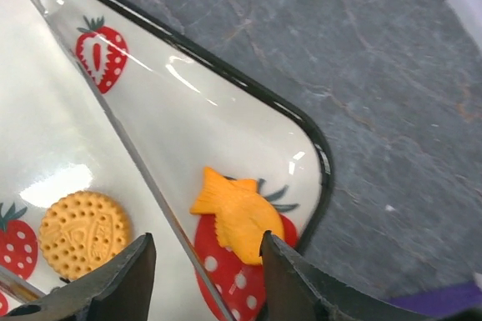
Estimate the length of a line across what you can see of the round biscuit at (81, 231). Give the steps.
Physical size ≈ 4.8 cm
Endpoints: (42, 255), (122, 207)
Size in the image = √((122 − 42)² + (255 − 207)²) = 93 px
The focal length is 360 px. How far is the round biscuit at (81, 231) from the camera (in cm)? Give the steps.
Depth = focal length × physical size / size in the image = 360 × 4.8 / 93 = 18.6 cm
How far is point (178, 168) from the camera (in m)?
0.212
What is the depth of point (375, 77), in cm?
23.8
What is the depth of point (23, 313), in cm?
6.9
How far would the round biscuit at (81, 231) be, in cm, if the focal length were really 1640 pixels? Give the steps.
Depth = focal length × physical size / size in the image = 1640 × 4.8 / 93 = 84.6 cm
